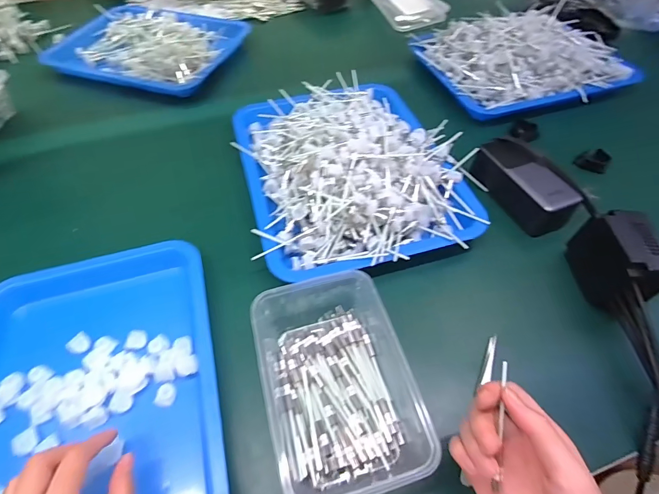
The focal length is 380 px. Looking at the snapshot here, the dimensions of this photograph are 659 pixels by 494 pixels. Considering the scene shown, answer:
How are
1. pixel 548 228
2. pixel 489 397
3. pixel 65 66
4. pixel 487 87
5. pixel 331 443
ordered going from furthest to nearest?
pixel 65 66, pixel 487 87, pixel 548 228, pixel 331 443, pixel 489 397

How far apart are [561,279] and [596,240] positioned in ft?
0.186

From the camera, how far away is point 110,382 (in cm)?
35.0

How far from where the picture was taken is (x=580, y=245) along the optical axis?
1.417ft

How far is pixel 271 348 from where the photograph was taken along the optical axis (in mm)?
370

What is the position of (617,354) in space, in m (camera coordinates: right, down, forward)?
(0.278, 0.102, 0.384)

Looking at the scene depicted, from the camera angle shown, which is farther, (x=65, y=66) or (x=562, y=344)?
(x=65, y=66)

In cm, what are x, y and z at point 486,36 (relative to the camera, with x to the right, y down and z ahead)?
(26.2, -35.4, 61.2)

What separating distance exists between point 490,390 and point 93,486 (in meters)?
0.301

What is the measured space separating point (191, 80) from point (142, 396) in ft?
1.684

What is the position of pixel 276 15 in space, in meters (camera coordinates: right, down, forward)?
(-0.123, -0.533, 0.821)

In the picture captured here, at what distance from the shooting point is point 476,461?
25.4cm

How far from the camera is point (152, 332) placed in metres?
0.384

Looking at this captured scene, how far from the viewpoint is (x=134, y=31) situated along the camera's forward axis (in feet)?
2.373

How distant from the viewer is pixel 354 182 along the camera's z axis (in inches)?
16.64

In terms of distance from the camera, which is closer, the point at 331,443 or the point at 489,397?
the point at 489,397

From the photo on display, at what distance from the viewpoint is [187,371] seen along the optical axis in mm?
358

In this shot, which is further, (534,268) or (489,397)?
(534,268)

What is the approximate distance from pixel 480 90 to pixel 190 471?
0.632 metres

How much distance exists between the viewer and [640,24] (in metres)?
0.754

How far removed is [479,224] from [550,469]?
10.19 inches

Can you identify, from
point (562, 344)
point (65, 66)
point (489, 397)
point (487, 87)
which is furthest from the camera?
point (65, 66)

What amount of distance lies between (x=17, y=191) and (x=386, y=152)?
0.514 m
